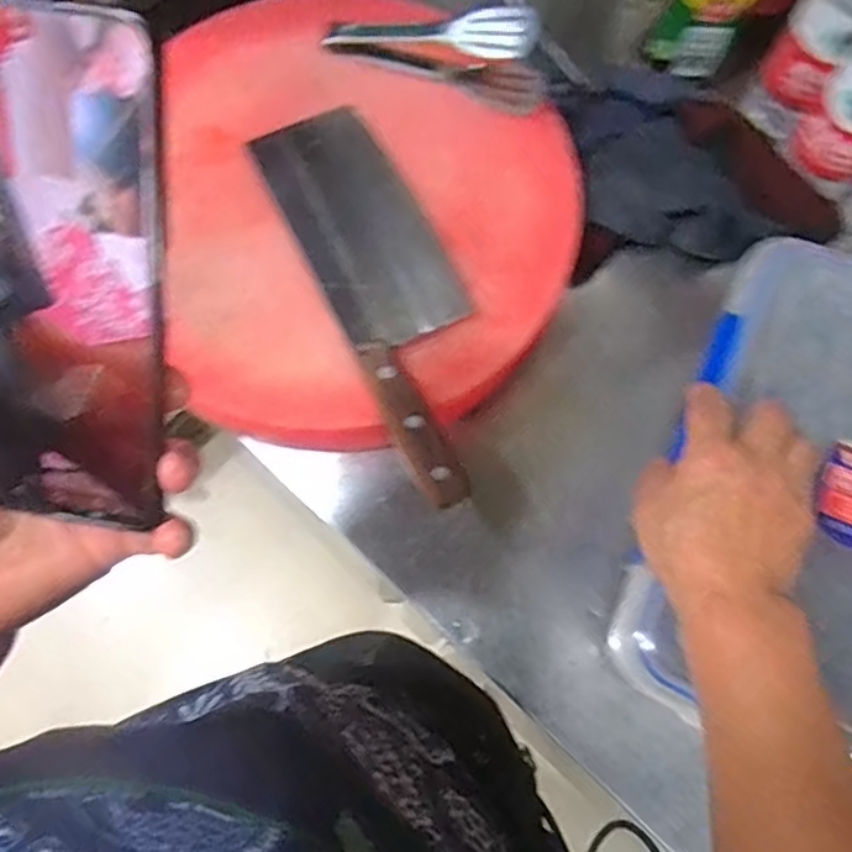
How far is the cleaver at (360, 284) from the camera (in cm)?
52.1
